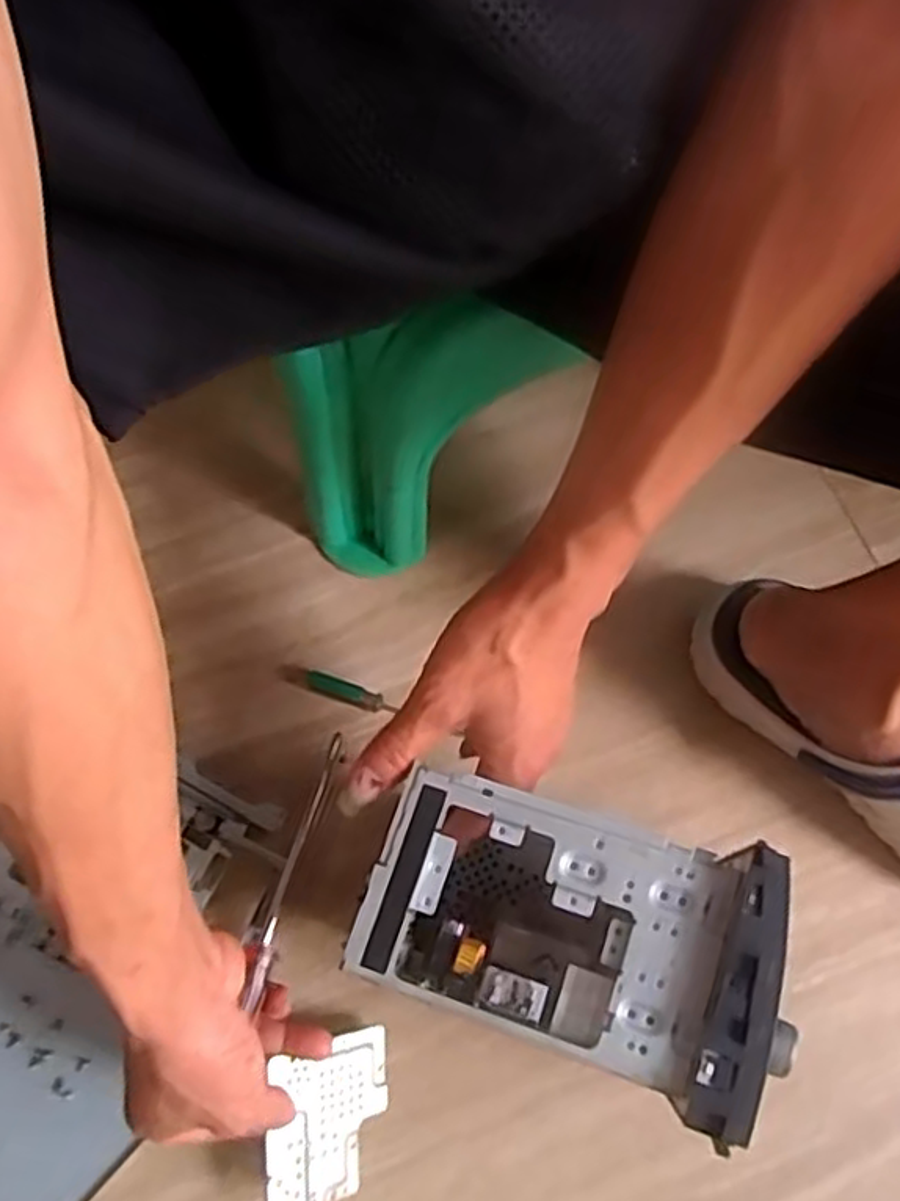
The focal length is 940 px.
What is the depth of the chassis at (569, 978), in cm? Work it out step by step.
Edge pixels: (385, 835), (796, 1036)
Actual span ≈ 19.8 cm
Span in the image = sqrt((796 - 385)^2 + (1036 - 835)^2) = 458 px
Distance = focal length * actual span / span in the image = 940 * 19.8 / 458 = 40.6 cm
